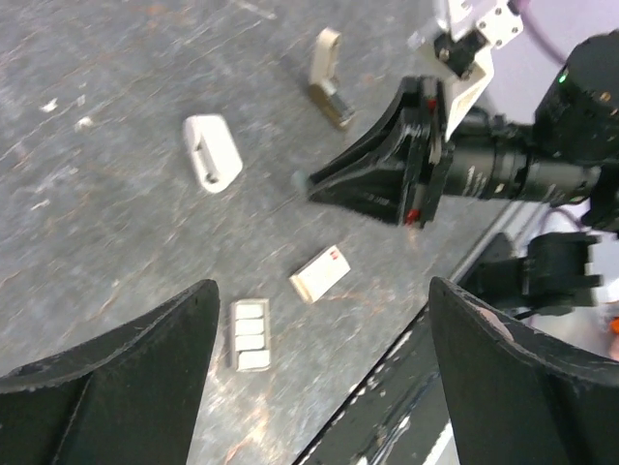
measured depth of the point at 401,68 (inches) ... 22.4
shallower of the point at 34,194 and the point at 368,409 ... point at 34,194
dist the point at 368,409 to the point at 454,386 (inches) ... 13.0
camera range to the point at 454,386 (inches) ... 4.5
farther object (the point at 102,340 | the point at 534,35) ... point at 534,35
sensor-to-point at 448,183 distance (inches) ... 11.4
